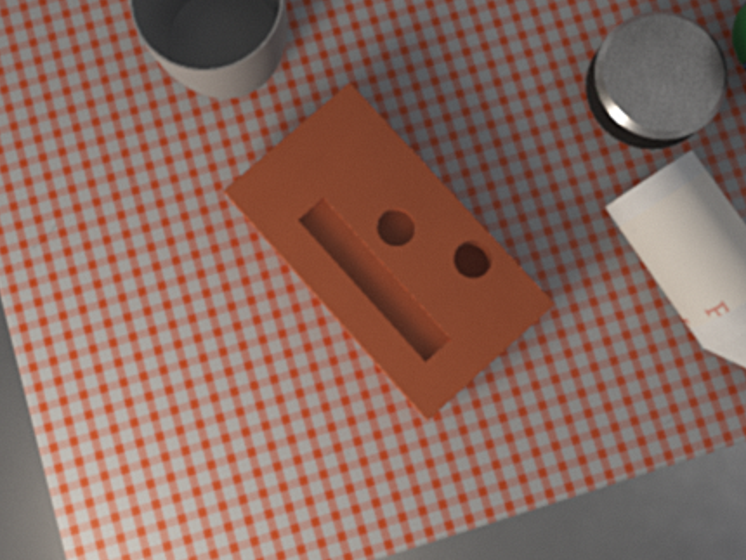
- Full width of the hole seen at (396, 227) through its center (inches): 0.9
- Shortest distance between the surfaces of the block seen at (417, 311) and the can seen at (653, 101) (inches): 4.4
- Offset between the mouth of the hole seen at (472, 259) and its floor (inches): 0.7
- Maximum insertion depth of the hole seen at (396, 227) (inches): 0.3
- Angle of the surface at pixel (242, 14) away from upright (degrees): 90
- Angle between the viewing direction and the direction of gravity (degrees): 6
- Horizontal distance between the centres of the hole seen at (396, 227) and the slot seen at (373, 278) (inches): 1.4
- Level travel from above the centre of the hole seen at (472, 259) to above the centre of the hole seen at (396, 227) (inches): 2.0
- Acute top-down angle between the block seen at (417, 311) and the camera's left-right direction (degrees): 48
